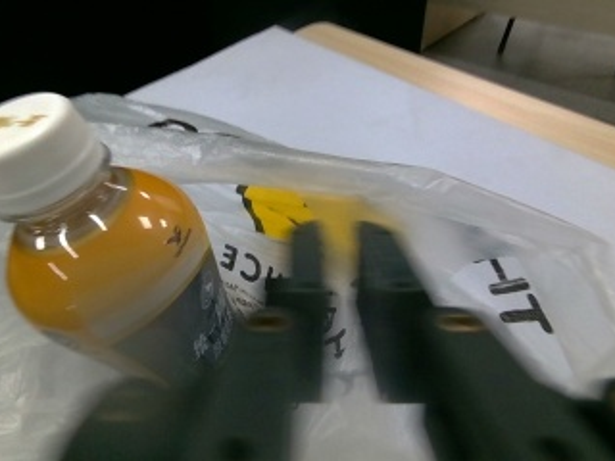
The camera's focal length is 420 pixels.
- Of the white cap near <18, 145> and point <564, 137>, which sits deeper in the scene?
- Point <564, 137>.
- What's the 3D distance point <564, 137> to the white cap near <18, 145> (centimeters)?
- 34.8 cm.
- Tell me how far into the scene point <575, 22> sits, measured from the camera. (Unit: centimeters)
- 122.3 cm.
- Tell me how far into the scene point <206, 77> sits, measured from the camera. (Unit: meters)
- 0.464 m.
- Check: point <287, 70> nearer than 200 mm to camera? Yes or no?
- No.
